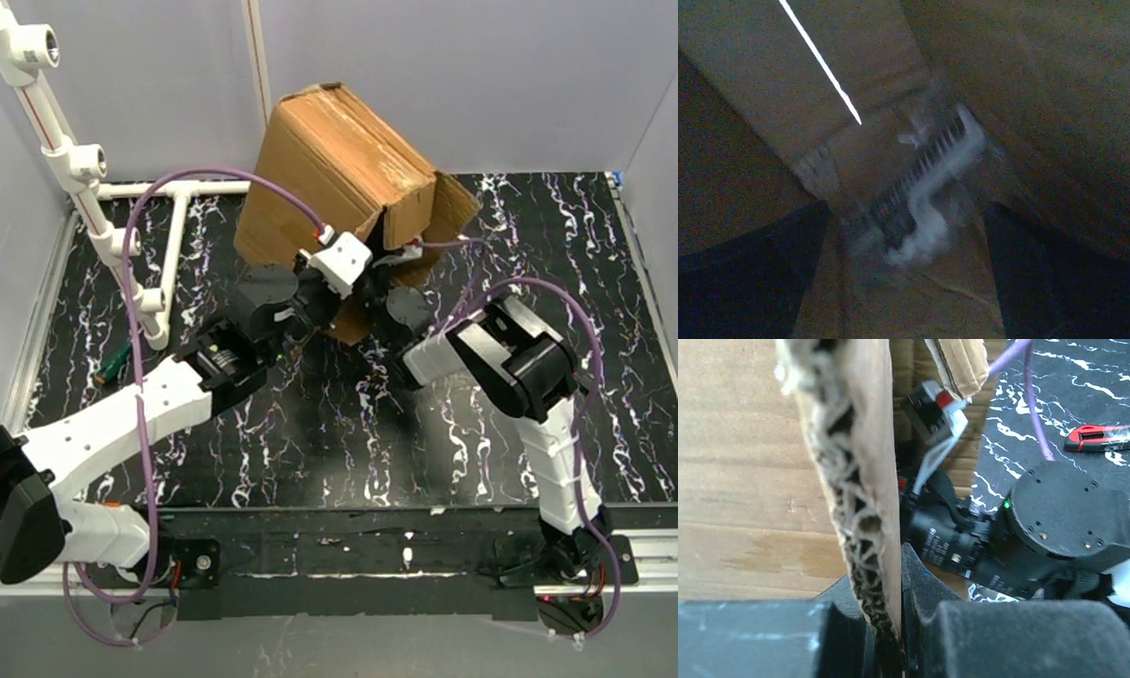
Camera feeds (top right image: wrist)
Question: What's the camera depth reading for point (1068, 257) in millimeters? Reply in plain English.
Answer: I'd say 75 millimetres.

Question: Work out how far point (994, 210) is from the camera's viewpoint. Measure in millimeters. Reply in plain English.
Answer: It's 130 millimetres away.

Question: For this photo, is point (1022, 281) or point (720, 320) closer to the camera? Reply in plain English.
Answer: Point (720, 320).

